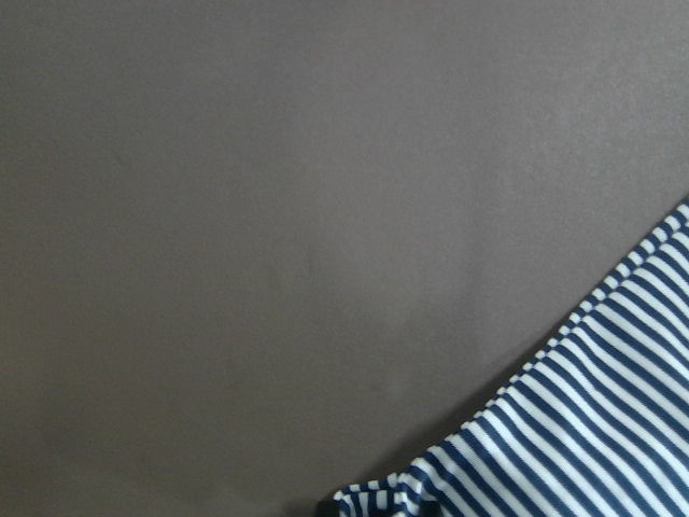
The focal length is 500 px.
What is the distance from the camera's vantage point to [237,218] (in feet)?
0.54

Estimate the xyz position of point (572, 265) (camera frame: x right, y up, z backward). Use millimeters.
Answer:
(79, -1, -174)

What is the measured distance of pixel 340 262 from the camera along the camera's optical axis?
16.7 cm

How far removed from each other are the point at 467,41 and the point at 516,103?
0.03m

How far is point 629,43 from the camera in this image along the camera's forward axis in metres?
0.18

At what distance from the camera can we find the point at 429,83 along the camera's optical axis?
6.85 inches

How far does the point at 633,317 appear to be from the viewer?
0.17 metres

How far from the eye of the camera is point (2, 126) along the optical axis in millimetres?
161

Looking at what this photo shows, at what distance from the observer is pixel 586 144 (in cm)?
17.7

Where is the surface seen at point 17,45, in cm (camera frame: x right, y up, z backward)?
(-10.7, 7.1, -16.3)

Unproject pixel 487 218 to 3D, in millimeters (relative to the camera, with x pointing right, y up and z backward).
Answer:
(49, 15, -172)

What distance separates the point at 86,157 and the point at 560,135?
16.1 centimetres

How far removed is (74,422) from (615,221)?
0.19 m

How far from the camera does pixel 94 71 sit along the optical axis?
16.4cm

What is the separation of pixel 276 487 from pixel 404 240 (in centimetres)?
9.0

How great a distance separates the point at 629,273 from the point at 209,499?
0.16m

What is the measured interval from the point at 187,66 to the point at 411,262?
100mm

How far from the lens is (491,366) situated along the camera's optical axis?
169 mm
